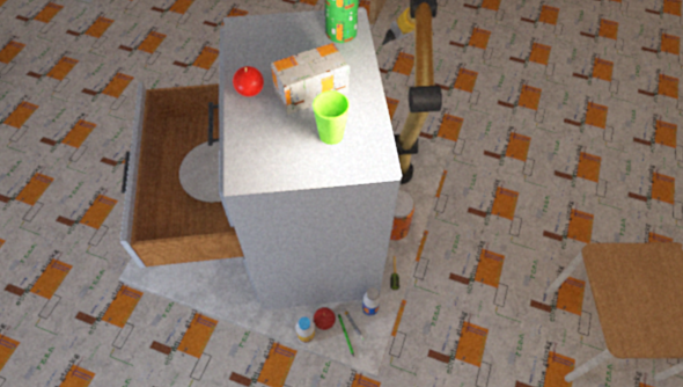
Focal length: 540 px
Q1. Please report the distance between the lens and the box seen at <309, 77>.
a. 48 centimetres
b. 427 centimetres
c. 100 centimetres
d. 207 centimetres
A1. c

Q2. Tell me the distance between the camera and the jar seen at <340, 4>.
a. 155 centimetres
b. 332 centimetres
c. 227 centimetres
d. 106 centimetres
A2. d

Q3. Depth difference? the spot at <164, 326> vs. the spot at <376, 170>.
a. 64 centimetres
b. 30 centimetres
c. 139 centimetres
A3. c

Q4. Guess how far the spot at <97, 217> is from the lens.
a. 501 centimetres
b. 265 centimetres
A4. b

